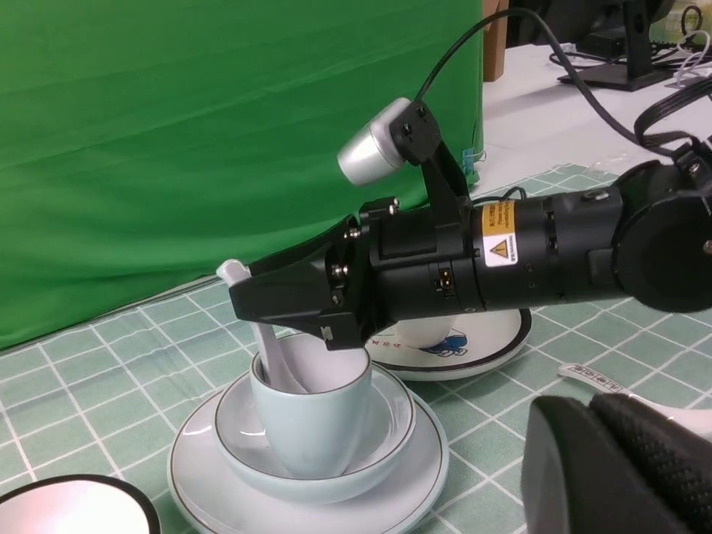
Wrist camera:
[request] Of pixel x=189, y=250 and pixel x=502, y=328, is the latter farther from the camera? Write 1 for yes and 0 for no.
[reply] 0
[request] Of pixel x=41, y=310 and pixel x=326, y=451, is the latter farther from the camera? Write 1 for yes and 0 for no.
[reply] 0
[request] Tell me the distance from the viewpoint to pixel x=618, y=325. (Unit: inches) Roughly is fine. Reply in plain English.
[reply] Around 24 in.
